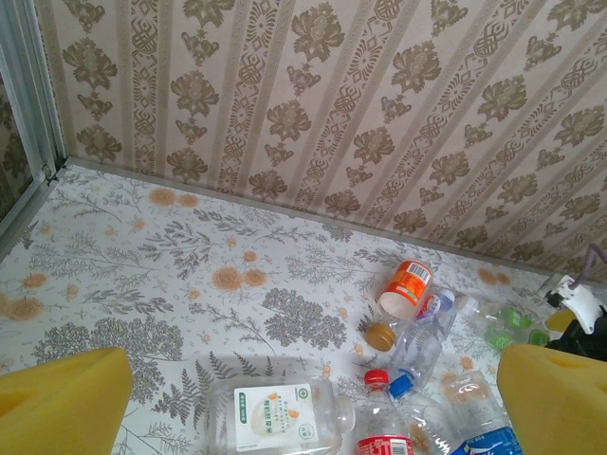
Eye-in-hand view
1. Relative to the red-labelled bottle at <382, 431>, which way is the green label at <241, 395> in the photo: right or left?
left
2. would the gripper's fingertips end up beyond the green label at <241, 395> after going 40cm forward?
yes
